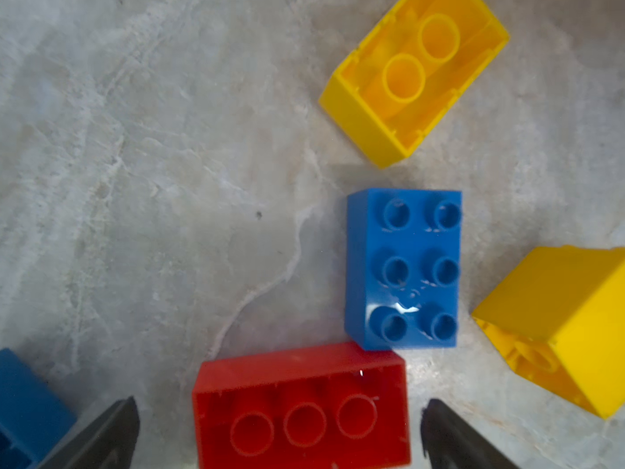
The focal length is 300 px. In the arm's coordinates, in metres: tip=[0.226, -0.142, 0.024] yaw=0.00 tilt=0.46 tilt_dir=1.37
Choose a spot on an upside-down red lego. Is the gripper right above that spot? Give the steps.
Upside-down red lego: at (300, 421)
Where the gripper would land: (277, 417)
Offset right in the image ≈ 0.007 m
Offset up in the image ≈ -0.001 m
Image right, in the arm's axes = (cos(yaw), sin(yaw)) = (cos(0.00), sin(0.00)) = (1.000, 0.000)
Image up, in the arm's axes = (-sin(yaw), cos(yaw)) = (0.000, 1.000)
Move = offset right × image right + offset up × image up = 0.007 × (1.000, 0.000) + (-0.001) × (0.000, 1.000) = (0.007, -0.001) m
Target = tip + move = (0.226, -0.142) + (0.007, -0.001) = (0.233, -0.143) m
Distance to move = √(0.007² + (-0.001)²) = 0.007 m
Lined up (within 0.02 m)? 0.007 < 0.02, so yes
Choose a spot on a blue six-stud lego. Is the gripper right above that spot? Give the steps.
Blue six-stud lego: at (404, 266)
Where the gripper would land: (277, 417)
Offset right in the image ≈ 0.038 m
Offset up in the image ≈ 0.044 m
Image right, in the arm's axes = (cos(yaw), sin(yaw)) = (cos(0.00), sin(0.00)) = (1.000, 0.000)
Image up, in the arm's axes = (-sin(yaw), cos(yaw)) = (0.000, 1.000)
Move = offset right × image right + offset up × image up = 0.038 × (1.000, 0.000) + 0.044 × (0.000, 1.000) = (0.038, 0.044) m
Target = tip + move = (0.226, -0.142) + (0.038, 0.044) = (0.264, -0.098) m
Distance to move = √(0.038² + 0.044²) = 0.058 m
Lined up (within 0.02 m)? 0.058 ≥ 0.02, so no
